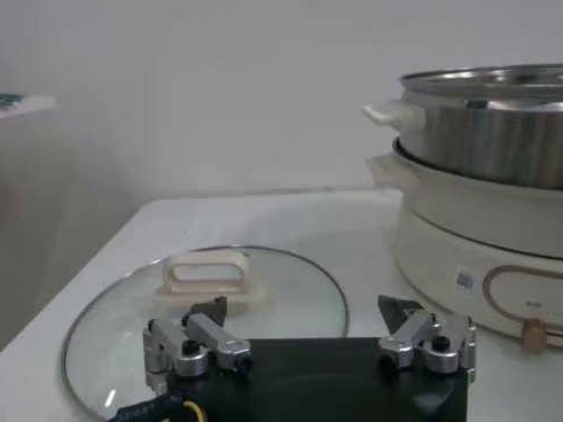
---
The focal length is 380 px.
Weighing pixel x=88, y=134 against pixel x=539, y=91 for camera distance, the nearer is pixel x=539, y=91.
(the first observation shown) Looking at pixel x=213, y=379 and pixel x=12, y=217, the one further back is pixel x=12, y=217.
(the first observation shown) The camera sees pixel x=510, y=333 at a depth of 32 cm.
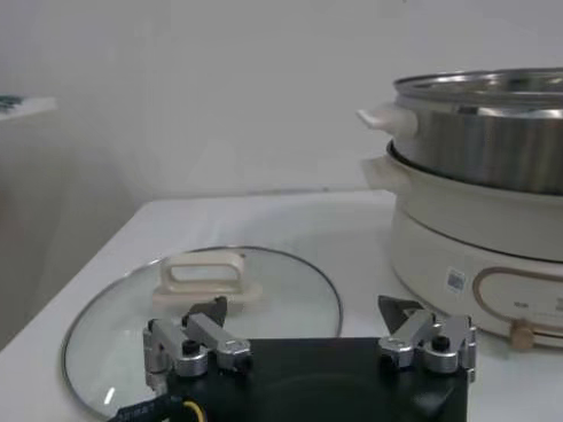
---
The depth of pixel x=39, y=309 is 85 cm.
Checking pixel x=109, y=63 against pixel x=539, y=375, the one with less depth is pixel x=539, y=375.
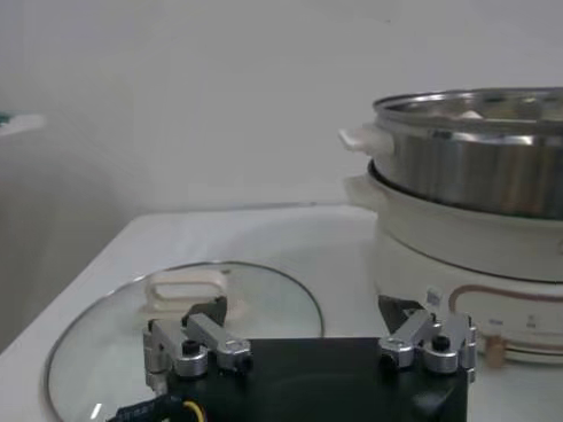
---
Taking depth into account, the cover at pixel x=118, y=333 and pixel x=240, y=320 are 13 cm apart.
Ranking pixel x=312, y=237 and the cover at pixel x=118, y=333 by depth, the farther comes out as pixel x=312, y=237.
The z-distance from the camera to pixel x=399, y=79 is 66 cm.
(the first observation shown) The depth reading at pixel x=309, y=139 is 69 cm.
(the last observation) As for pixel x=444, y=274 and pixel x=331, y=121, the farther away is pixel x=331, y=121.
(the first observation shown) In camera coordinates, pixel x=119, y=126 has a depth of 69 cm.
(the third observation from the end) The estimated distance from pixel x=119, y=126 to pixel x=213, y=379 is 64 cm.
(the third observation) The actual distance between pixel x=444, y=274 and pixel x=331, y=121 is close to 41 cm.
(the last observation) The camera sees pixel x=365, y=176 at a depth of 43 cm.
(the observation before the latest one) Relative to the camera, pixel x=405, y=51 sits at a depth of 63 cm.
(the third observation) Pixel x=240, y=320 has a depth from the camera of 42 cm.
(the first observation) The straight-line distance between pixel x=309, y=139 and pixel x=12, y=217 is 61 cm.
